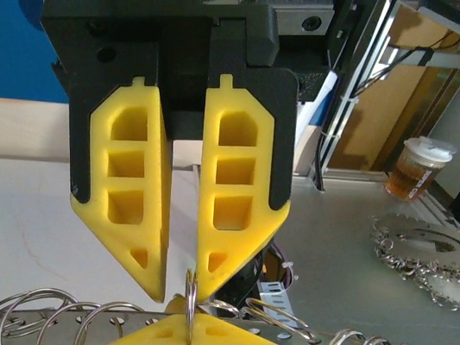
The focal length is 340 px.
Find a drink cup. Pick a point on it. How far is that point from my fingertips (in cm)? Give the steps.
Where the fingertips would meet: at (190, 332), depth ≈ 9.4 cm
Drink cup: at (417, 168), depth ≈ 73.8 cm
Forward = object depth − fingertip depth = 73.8 − 9.4 = 64.4 cm
Right of the fingertips ≈ 51.0 cm
Down from the fingertips ≈ -11.8 cm
Straight-line distance = √(forward² + right² + down²) = √(64.4² + 51.0² + (-11.8)²) = 83.0 cm
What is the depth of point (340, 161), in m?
1.047
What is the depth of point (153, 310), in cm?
49.8
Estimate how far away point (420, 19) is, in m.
0.793
